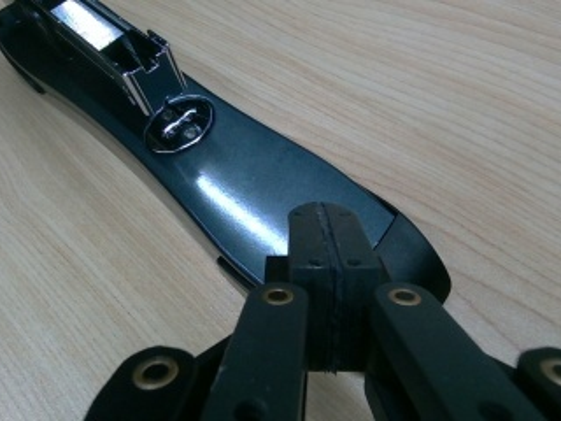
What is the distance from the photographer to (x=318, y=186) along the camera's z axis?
0.415 ft

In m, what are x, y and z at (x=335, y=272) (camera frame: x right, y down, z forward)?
(0.011, 0.012, 0.075)

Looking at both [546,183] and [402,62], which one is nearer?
[546,183]

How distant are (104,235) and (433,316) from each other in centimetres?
12.3

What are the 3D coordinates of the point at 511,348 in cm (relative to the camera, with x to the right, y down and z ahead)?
(6.8, 4.1, 11.0)

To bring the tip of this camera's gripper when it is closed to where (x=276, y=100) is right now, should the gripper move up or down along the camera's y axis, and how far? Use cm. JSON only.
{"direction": "up", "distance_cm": 5.4}

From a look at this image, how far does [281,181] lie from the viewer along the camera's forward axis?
129 millimetres

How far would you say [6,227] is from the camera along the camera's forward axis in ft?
0.496

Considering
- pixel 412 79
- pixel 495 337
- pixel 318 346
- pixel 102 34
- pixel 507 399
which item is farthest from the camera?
pixel 412 79

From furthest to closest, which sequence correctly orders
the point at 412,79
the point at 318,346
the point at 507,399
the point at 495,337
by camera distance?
the point at 412,79 > the point at 495,337 > the point at 318,346 > the point at 507,399

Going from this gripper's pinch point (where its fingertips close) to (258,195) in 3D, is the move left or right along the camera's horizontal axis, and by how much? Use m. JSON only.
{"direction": "left", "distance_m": 0.018}

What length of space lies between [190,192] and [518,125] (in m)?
0.127

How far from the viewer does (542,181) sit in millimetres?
134

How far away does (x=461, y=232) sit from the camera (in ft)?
0.421

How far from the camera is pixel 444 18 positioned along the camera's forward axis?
17.8 centimetres

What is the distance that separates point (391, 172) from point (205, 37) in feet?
0.385

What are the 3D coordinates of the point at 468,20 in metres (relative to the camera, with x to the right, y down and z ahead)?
(0.088, -0.089, 0.176)

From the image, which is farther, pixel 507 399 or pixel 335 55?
pixel 335 55

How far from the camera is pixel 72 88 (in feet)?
0.521

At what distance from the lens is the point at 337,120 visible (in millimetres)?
157

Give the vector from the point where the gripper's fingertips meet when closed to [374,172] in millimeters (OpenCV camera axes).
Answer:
(25, -21, 31)

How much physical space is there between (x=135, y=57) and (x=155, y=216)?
0.185ft

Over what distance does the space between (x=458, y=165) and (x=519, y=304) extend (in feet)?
0.172

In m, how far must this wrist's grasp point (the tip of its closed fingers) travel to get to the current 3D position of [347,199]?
0.019

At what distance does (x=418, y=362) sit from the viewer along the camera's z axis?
5.2cm

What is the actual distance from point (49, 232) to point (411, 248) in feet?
0.434

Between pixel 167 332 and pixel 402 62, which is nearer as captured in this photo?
pixel 167 332
